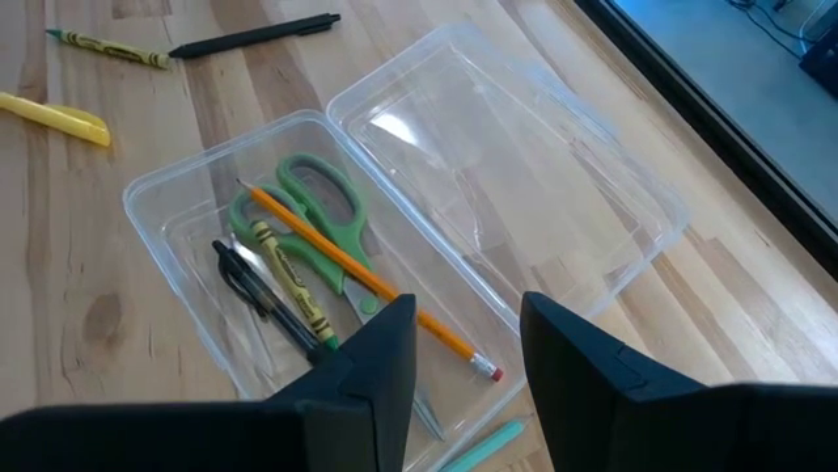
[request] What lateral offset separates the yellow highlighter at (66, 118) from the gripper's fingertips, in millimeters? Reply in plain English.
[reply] 245 millimetres to the left, more or less.
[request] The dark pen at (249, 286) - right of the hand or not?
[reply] nope
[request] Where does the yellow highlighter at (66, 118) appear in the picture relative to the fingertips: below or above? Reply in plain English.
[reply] In the picture, the yellow highlighter at (66, 118) is above the fingertips.
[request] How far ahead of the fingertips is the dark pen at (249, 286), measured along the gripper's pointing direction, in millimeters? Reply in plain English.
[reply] 119 millimetres ahead.
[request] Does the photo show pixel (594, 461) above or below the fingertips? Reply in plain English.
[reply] Pixel (594, 461) appears below the fingertips in the photo.
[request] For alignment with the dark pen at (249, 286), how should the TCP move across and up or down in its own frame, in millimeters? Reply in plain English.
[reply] You'd move 111 millimetres to the left and 53 millimetres down.
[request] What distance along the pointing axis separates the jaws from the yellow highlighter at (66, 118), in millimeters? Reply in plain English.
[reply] 187 millimetres from the fingertips.
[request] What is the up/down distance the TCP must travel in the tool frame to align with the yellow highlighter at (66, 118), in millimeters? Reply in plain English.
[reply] Move 34 millimetres up.
